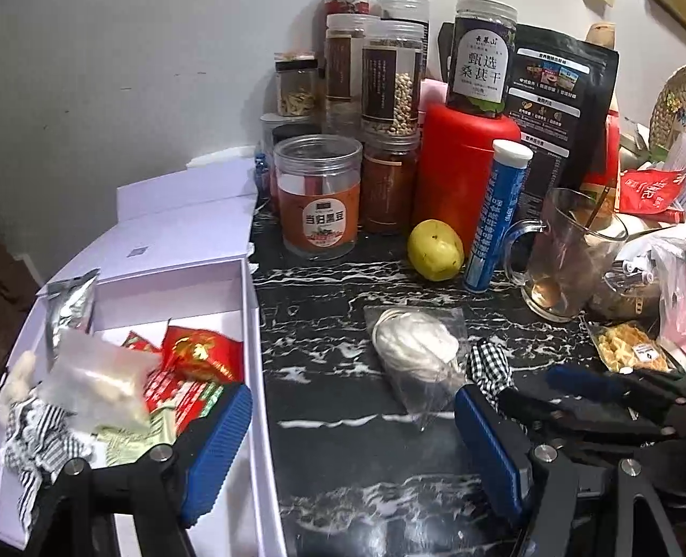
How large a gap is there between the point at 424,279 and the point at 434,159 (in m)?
0.119

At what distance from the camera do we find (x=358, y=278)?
1.042ft

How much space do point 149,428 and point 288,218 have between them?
227 millimetres

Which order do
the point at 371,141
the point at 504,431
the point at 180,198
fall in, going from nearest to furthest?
the point at 504,431 → the point at 371,141 → the point at 180,198

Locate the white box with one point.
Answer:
(257, 364)

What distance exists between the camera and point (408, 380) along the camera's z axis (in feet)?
0.724

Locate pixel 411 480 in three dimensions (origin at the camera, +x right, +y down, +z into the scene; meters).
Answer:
(0.043, 0.125, 0.173)

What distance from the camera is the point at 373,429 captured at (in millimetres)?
202

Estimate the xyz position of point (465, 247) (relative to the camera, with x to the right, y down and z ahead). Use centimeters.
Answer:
(12.2, -3.2, 31.3)

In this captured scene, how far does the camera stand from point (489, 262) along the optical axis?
27.8 cm

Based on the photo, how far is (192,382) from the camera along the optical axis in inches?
8.21

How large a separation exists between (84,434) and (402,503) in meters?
0.238

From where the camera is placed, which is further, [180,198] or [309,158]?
[180,198]

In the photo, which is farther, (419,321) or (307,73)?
(307,73)

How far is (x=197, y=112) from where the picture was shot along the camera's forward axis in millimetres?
429

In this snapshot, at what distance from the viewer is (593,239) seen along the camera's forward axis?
0.203 m

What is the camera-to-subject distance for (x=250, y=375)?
6.91 inches

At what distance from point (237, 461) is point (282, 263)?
8.10 inches

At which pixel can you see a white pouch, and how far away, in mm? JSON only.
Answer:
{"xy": [95, 379], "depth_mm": 165}
